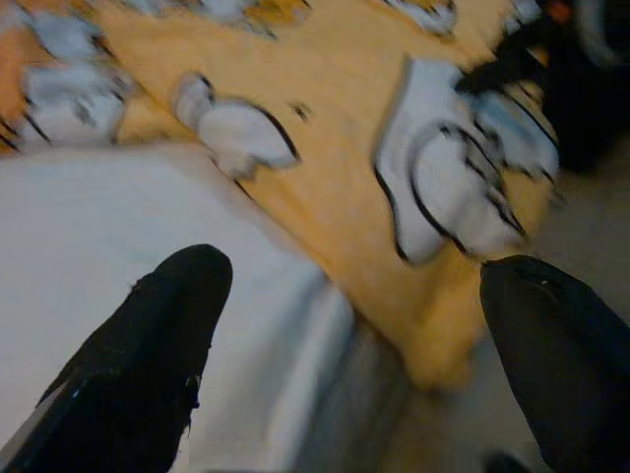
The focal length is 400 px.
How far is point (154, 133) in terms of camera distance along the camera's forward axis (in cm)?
46.1

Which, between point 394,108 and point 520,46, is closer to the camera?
point 520,46

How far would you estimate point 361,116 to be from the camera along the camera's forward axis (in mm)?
383

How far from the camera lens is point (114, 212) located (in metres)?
0.406

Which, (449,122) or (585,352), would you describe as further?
(449,122)

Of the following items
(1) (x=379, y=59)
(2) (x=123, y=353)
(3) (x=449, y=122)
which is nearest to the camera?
(2) (x=123, y=353)

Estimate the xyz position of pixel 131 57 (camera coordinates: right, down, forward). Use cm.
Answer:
(-22.3, -21.5, 47.4)

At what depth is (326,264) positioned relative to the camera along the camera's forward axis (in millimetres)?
345

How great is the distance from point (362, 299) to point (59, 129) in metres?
0.405

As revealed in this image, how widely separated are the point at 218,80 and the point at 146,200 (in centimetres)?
14.6

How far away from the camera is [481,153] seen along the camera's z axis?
359 mm

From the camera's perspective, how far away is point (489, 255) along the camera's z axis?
1.156ft

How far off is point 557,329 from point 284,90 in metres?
0.383

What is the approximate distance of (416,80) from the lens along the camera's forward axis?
40.3 centimetres

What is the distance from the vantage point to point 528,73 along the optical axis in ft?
1.076

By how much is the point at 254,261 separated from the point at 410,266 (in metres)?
0.136

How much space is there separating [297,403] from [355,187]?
184 millimetres

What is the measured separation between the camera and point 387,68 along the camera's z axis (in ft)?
1.377

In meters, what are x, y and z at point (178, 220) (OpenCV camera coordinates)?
(-0.136, -0.018, 0.389)

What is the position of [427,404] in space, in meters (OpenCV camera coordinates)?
(0.233, 0.354, 0.863)

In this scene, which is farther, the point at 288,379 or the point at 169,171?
the point at 169,171

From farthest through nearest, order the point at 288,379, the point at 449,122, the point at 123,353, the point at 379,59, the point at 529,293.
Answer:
the point at 379,59 → the point at 449,122 → the point at 288,379 → the point at 529,293 → the point at 123,353

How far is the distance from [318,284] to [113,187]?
0.253 m
